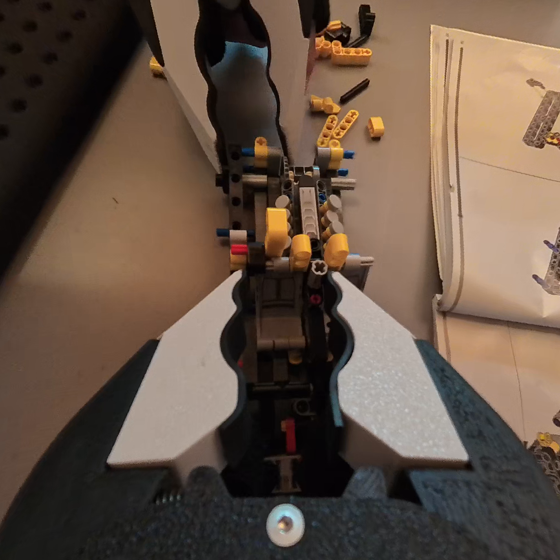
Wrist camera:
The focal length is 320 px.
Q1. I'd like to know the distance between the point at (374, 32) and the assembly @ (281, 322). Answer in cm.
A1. 27.8 cm

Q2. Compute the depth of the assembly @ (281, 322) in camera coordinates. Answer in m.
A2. 0.156 m

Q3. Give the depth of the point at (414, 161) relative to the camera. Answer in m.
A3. 0.237 m

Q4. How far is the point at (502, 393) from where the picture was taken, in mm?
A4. 170 mm

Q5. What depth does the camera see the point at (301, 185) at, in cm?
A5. 18.1 cm

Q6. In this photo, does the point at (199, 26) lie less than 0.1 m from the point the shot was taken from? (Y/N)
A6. N

